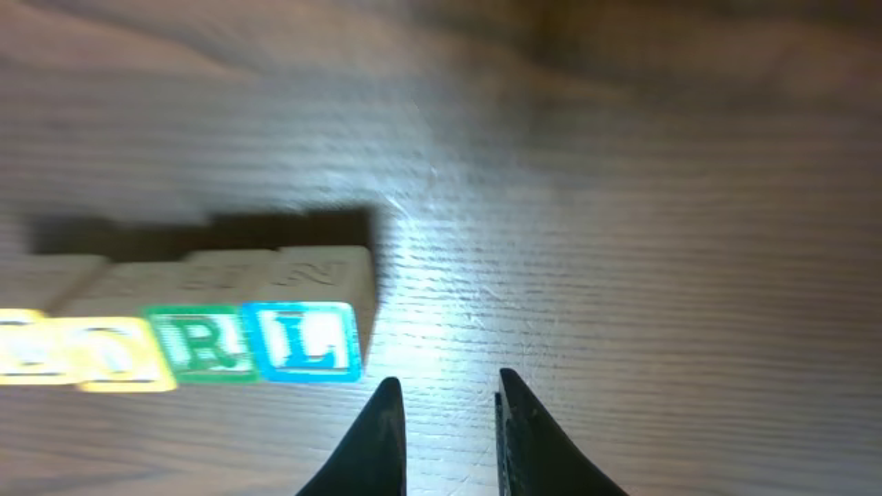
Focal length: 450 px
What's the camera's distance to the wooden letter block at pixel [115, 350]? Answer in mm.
132 mm

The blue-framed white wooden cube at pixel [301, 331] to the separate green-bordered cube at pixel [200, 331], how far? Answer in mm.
29 mm

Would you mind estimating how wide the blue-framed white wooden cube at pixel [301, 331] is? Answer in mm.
31 mm

